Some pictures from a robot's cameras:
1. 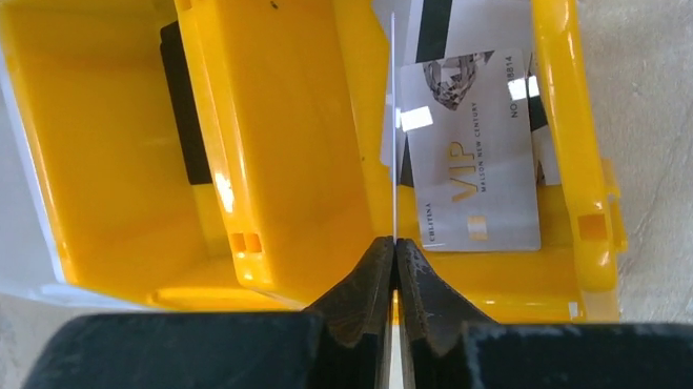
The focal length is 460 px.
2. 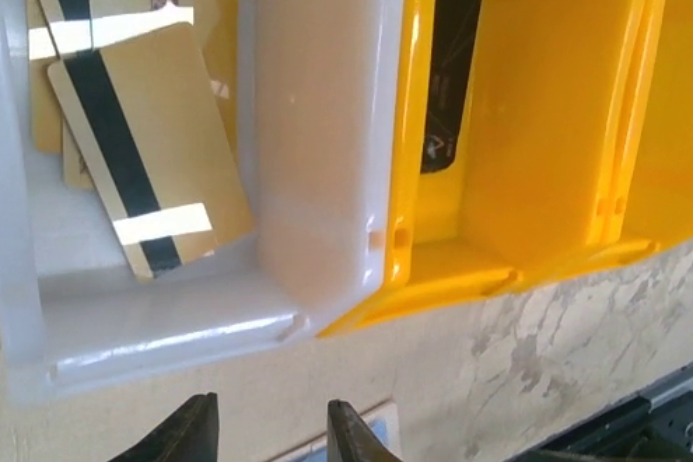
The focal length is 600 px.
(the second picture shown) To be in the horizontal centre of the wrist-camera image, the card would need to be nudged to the right.
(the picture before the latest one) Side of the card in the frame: right.
